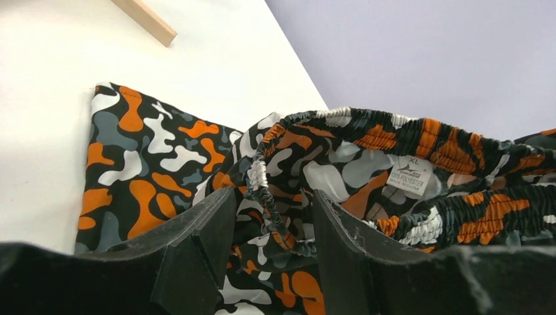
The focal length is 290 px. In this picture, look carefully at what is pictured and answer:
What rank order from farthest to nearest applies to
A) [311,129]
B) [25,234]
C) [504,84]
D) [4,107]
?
[504,84] → [4,107] → [25,234] → [311,129]

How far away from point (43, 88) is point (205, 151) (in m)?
0.17

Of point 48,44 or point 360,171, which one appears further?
point 48,44

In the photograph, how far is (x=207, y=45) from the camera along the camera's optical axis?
0.49m

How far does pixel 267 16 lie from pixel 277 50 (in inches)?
5.04

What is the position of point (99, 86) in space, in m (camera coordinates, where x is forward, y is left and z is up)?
(0.295, 0.184, 0.073)

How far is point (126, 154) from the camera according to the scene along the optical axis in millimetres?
283

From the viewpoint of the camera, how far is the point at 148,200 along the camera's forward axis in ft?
0.92

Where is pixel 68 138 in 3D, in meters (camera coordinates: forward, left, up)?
(0.261, 0.191, 0.017)

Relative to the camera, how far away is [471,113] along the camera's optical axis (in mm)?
642

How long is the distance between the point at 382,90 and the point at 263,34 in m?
0.33

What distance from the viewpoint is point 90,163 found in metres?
0.26

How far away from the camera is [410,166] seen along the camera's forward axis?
0.562 ft

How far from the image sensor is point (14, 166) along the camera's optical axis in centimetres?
22.4

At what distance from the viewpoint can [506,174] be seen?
0.545 feet

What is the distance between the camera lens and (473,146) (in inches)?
6.38

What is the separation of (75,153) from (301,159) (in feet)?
0.70

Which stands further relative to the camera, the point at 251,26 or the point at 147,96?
the point at 251,26

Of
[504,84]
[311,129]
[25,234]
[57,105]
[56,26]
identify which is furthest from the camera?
[504,84]

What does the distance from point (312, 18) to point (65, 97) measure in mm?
672

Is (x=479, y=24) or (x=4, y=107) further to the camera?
(x=479, y=24)

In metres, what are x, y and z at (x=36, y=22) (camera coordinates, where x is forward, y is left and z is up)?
(0.290, 0.242, 0.136)

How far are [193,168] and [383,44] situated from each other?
593 millimetres
